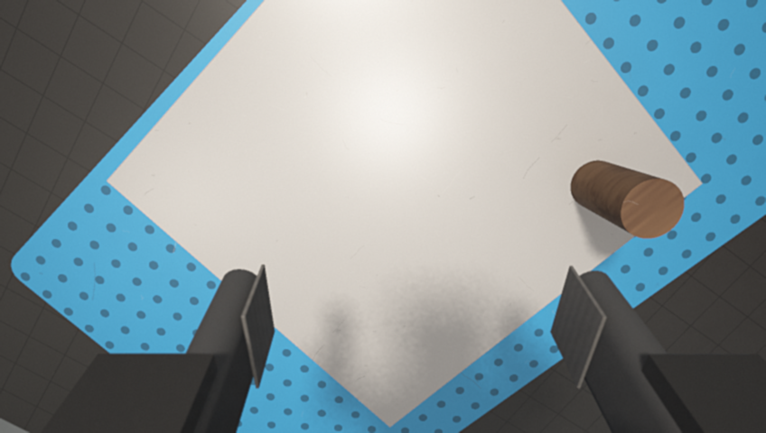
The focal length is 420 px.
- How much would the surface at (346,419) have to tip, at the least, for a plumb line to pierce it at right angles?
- ~0°
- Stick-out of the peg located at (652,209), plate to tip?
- ~5 cm
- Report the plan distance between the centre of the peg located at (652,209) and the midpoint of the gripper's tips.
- ~9 cm
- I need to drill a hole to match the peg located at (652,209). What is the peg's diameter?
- ~2 cm
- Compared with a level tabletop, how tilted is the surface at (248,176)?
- ~0°
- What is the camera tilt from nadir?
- ~16°
